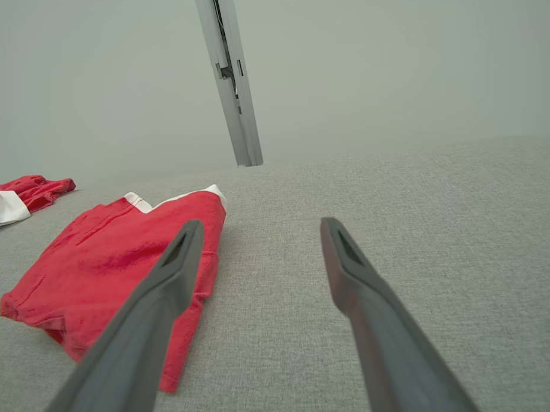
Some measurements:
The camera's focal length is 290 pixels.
Q: Any idea how far the surface at x=396, y=22 is from the surface at x=481, y=126 in millimetres? No need to be exact. Say it as you would aloud.
A: Three hundred seventeen millimetres
Q: The surface at x=481, y=126 or the surface at x=478, y=154: which one is nearer the camera?
A: The surface at x=478, y=154
Q: Which one is less deep in the scene, the surface at x=396, y=22 or the surface at x=317, y=125?
A: The surface at x=396, y=22
Q: How far is the surface at x=317, y=125 away from the surface at x=478, y=154 in millimetres? No need to be exact. Say it as you would aloud.
A: Three hundred ninety-four millimetres
Q: At what distance from the camera does the surface at x=198, y=208 appear in millimetres? No need to be exact. Say it as you would aloud.
A: Two hundred sixty-one millimetres
